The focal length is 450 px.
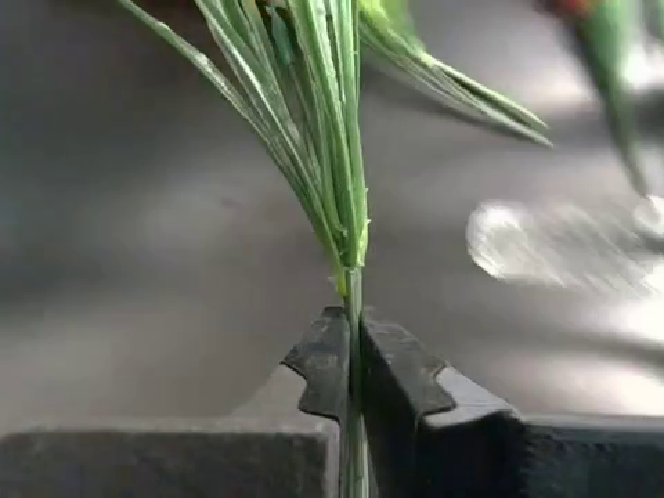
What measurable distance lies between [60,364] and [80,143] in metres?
0.10

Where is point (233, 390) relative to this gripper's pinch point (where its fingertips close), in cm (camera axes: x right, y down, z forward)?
(-6.1, 5.9, 13.6)

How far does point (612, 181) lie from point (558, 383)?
19.7 centimetres

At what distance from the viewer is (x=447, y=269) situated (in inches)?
12.87

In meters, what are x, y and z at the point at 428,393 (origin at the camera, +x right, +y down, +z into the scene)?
(0.014, 0.021, 0.066)

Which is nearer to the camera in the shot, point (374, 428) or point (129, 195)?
point (374, 428)

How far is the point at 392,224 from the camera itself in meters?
0.30

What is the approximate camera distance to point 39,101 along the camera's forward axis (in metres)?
0.19

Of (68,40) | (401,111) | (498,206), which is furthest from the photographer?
(498,206)

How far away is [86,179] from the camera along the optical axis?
7.94 inches

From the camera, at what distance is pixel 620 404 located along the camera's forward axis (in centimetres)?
47.1

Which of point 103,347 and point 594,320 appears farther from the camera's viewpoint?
point 594,320

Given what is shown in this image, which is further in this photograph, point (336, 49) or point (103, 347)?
point (103, 347)

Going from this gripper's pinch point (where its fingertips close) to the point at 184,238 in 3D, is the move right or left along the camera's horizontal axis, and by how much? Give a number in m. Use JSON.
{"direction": "left", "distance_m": 0.081}

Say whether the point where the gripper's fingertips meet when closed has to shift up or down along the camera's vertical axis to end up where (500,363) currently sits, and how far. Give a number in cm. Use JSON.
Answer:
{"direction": "down", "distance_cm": 7.2}

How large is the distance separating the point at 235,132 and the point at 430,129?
140 millimetres

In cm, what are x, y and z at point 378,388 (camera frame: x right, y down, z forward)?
(0.8, 2.5, 7.9)

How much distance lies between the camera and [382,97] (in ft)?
0.94

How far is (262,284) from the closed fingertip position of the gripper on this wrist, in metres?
0.15

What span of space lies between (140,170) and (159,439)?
20.4 centimetres

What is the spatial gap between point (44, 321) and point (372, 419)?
0.18 m

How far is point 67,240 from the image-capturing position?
199mm

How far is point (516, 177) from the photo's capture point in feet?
1.18

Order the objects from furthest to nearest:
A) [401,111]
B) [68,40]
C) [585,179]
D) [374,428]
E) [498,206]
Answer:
[585,179] > [498,206] > [401,111] > [68,40] > [374,428]

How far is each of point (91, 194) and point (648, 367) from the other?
1.847 ft

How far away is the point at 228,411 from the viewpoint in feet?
0.81

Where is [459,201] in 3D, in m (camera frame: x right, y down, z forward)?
(0.092, -0.035, 0.329)
